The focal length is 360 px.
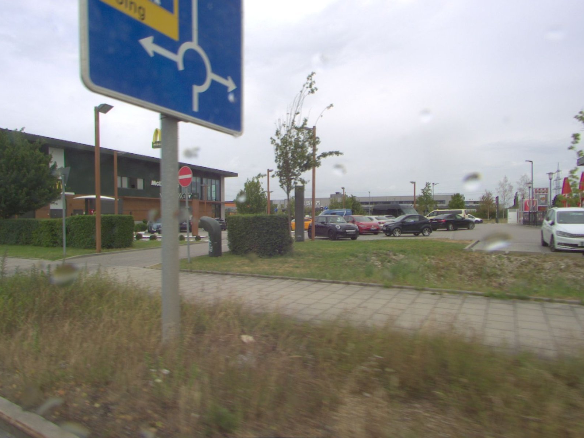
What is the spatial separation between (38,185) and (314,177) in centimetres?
1627

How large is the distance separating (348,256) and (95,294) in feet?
24.5

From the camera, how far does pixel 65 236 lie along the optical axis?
1752 centimetres

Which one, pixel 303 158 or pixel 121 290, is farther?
pixel 303 158

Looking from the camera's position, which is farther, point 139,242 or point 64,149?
point 64,149

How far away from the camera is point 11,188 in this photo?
18800 millimetres

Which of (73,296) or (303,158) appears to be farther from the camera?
(303,158)

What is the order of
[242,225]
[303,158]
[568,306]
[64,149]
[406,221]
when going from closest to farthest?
[568,306], [303,158], [242,225], [406,221], [64,149]

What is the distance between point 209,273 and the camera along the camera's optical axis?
30.2 ft

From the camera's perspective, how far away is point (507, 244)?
17.0 meters

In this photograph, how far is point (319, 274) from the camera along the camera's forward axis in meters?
8.60

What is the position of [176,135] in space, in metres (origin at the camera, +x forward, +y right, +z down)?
(4.49, -1.46, -1.01)

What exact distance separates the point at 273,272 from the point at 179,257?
4.38 metres

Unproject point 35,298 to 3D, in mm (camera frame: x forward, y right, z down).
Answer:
(5602, -4138, 1224)

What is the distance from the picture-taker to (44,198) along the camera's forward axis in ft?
66.7

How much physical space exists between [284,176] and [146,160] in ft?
131

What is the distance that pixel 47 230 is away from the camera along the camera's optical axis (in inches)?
712

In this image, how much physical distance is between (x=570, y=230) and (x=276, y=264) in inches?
414

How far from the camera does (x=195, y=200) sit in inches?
1077

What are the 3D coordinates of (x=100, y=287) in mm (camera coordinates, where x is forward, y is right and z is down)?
(6444, -3517, 1204)

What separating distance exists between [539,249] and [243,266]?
12.6 meters

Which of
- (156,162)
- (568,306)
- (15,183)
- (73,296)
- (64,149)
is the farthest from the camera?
(156,162)

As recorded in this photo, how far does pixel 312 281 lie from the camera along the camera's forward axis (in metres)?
7.81
